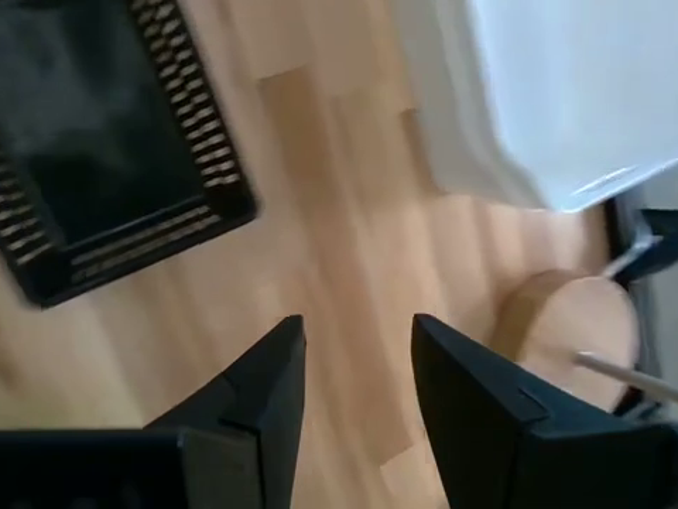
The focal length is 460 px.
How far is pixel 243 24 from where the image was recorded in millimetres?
269

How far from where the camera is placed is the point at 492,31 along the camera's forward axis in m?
0.339

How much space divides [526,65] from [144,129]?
0.275 meters

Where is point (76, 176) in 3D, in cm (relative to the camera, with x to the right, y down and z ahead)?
(-13.9, -4.1, 23.7)

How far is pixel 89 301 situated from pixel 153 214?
0.197 ft

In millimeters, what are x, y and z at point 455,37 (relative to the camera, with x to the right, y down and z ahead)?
(65, -121, 261)

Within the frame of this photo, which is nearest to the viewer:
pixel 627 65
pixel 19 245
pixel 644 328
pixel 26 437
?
pixel 26 437

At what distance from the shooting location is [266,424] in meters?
0.060

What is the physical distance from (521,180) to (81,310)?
254mm

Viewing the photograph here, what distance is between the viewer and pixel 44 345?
24.3 centimetres

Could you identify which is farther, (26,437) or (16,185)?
(16,185)

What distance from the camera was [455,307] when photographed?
14.46 inches

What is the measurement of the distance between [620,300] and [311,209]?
0.933 ft

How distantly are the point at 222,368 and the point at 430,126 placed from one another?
21.0 centimetres

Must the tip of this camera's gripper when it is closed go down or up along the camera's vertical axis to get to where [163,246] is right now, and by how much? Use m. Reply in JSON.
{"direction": "up", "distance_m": 0.023}

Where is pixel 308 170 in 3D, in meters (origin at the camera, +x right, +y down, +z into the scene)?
(-0.020, -0.054, 0.298)

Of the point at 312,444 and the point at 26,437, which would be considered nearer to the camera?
the point at 26,437

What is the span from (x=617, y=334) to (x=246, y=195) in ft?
1.146

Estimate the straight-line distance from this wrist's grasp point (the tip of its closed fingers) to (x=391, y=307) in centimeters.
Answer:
23.4

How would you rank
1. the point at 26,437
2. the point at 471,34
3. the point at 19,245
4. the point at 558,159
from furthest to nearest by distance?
the point at 558,159 > the point at 471,34 > the point at 19,245 > the point at 26,437

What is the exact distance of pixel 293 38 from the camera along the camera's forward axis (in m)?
0.283

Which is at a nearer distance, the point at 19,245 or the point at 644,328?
the point at 19,245

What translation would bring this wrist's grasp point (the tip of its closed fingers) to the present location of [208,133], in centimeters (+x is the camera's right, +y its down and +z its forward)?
(-7.3, -8.1, 12.5)

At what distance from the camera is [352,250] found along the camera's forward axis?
0.320 m

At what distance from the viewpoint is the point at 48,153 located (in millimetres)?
230

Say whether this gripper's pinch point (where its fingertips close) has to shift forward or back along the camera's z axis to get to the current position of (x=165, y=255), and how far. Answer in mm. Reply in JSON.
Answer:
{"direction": "forward", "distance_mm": 107}

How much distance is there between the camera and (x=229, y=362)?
290 millimetres
